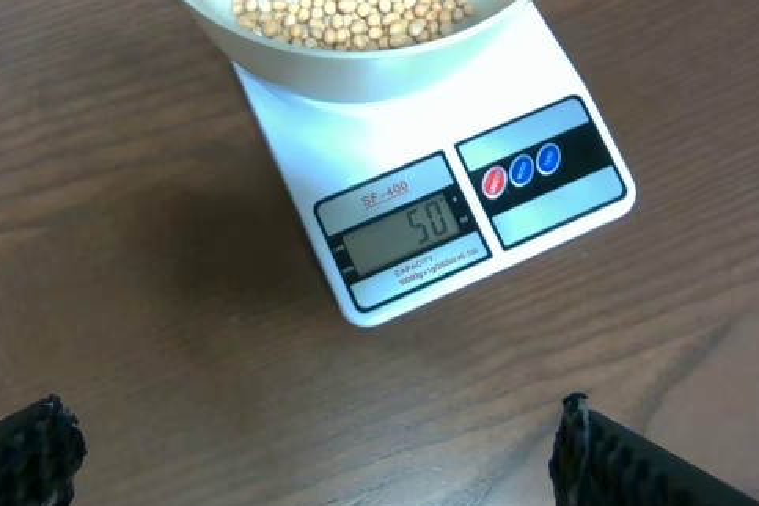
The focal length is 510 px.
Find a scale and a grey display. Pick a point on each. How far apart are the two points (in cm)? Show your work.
Scale: at (450, 178), depth ≈ 23.7 cm
Grey display: at (421, 223), depth ≈ 23.4 cm
Gap across the image ≈ 2.5 cm
Depth gap = 23.7 - 23.4 = 0.3 cm
Distance = √(gap across the image² + depth gap²) = √(2.5² + 0.3²) = 2.5 cm
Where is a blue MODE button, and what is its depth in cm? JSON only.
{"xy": [547, 159], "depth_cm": 23.9}
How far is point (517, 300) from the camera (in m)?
0.243
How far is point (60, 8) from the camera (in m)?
0.288
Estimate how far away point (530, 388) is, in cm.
23.4
